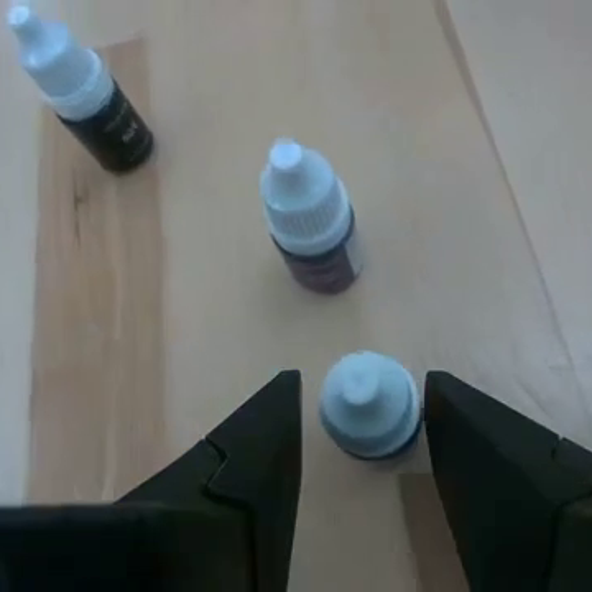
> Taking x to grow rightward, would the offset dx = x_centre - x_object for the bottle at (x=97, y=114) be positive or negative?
positive
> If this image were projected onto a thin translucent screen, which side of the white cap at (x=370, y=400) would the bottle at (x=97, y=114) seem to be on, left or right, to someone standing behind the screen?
right
